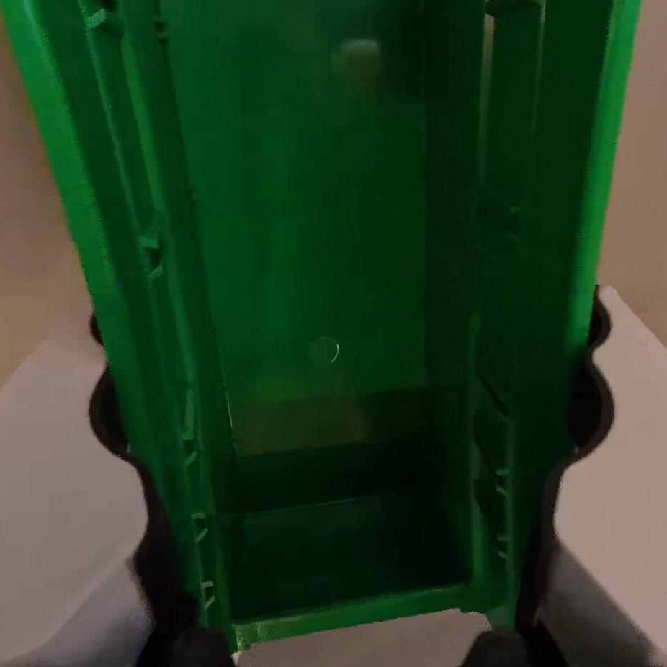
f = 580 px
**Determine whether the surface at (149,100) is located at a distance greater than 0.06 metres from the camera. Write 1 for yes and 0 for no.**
1

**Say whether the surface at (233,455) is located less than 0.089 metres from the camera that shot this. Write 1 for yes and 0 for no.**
0

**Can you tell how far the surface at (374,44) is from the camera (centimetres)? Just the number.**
16.2

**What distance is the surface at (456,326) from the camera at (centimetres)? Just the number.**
16.8

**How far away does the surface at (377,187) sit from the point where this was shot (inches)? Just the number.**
7.0

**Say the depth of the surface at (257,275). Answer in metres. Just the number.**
0.183

